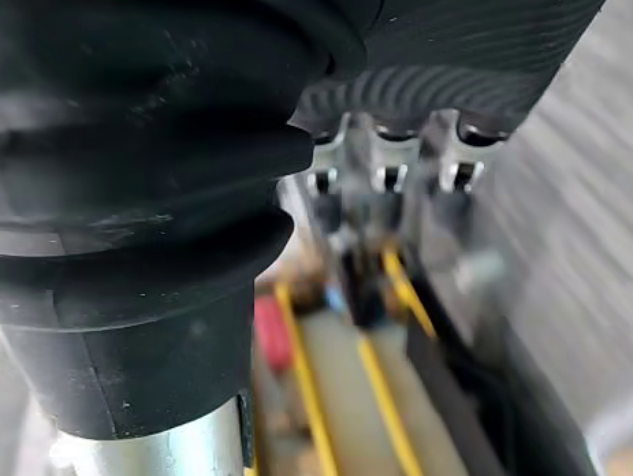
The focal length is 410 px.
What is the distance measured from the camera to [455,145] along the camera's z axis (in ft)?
0.484

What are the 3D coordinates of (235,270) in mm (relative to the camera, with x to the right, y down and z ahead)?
(-14, 6, 71)

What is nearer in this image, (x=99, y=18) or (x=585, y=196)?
(x=99, y=18)

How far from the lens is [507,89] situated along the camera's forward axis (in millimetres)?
98

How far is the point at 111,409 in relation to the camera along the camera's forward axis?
7.5 centimetres

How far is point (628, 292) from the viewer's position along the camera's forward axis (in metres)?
0.865

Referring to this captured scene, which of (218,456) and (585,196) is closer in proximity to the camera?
(218,456)

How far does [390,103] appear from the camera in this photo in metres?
0.100

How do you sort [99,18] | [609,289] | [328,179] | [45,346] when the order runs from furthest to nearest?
1. [609,289]
2. [328,179]
3. [45,346]
4. [99,18]

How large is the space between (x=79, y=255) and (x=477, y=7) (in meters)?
0.074

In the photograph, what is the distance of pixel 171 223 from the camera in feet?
0.208

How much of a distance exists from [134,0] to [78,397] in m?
0.064

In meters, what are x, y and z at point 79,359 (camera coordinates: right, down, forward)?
(-0.040, 0.020, 0.069)

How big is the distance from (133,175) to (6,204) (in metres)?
0.015

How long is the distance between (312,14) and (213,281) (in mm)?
41

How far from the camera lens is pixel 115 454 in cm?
7.9

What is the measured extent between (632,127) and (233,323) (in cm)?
95.0

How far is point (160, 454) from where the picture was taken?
81 millimetres

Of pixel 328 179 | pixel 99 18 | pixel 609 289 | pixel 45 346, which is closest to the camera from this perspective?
pixel 99 18

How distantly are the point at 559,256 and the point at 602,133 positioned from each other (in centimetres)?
33.5

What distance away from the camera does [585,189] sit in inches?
35.97

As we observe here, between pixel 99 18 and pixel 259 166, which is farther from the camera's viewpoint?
pixel 259 166

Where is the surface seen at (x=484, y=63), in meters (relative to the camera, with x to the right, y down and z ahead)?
(0.035, -0.036, 0.087)
